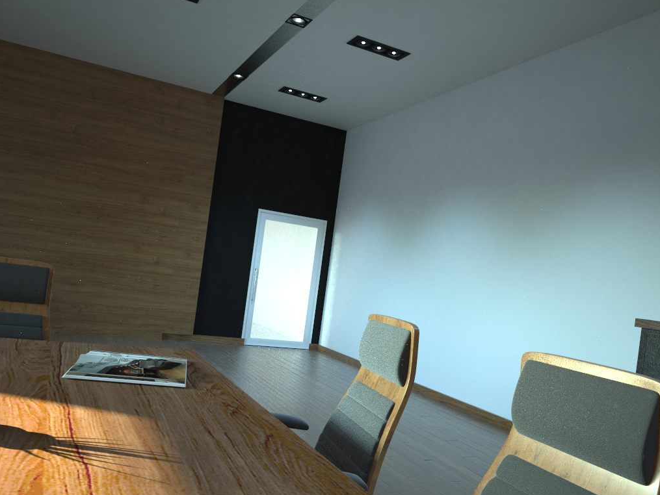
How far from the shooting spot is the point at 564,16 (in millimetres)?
5027

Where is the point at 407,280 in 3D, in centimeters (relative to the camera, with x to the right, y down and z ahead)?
(100, 43, 744)

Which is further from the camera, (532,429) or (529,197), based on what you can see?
(529,197)

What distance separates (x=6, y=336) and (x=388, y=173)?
6.22 meters

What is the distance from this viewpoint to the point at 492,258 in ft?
19.8

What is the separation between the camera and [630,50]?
16.1ft

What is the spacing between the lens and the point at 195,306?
28.3 ft

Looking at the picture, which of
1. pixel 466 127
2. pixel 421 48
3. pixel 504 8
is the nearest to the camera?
pixel 504 8

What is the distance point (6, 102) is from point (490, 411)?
7.04 metres

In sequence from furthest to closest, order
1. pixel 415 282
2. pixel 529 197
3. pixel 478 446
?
pixel 415 282 > pixel 529 197 > pixel 478 446

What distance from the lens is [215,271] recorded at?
29.0 feet

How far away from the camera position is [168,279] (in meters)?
8.44

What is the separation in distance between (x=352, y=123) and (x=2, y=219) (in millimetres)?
5180

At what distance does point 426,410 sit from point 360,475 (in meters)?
4.34

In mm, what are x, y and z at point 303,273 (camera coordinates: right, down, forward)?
(-429, 435, 9488)

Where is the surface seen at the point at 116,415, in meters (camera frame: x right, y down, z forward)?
(-0.57, 0.45, 1.51)

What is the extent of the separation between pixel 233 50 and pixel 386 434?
596cm

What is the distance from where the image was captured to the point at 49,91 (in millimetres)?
7778

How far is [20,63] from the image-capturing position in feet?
25.1

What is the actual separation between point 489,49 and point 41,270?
15.6 feet

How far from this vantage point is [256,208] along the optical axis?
911 cm

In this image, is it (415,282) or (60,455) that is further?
(415,282)

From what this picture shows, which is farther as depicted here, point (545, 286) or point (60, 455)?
point (545, 286)
